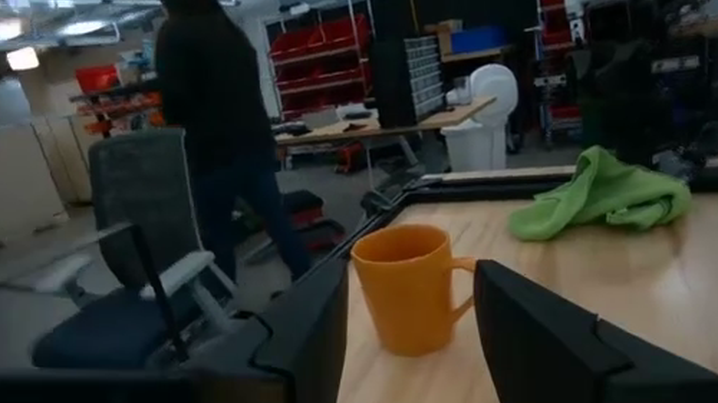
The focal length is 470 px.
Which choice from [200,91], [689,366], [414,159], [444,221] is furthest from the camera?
[414,159]

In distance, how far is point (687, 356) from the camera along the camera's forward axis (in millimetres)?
341

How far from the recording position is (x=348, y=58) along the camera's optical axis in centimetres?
472.9

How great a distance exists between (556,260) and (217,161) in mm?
1663

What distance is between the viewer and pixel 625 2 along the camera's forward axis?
49.8 cm

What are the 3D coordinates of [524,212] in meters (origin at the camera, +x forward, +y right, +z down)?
(0.631, 0.229, 0.016)

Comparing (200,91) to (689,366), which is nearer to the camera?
(689,366)

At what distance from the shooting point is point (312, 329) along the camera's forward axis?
6.9 centimetres

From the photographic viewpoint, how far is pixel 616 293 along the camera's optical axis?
44.5 cm

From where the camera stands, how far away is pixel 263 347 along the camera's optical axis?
2.53 inches

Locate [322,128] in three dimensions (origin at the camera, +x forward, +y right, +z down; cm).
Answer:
(271.6, -21.0, -42.5)

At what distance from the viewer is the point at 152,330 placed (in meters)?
1.378

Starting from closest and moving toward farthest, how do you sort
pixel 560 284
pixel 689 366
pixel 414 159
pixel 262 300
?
1. pixel 689 366
2. pixel 560 284
3. pixel 262 300
4. pixel 414 159

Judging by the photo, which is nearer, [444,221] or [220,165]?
[444,221]

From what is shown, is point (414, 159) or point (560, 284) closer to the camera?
point (560, 284)

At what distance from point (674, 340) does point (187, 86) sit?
185.4cm

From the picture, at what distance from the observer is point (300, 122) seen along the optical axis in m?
2.848

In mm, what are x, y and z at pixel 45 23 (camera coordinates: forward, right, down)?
(5306, -3504, -1991)

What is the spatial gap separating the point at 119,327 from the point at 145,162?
61.5 cm

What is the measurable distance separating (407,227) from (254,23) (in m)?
5.435

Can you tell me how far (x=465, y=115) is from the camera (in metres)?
2.264

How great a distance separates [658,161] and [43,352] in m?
1.634

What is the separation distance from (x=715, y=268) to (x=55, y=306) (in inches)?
132.25
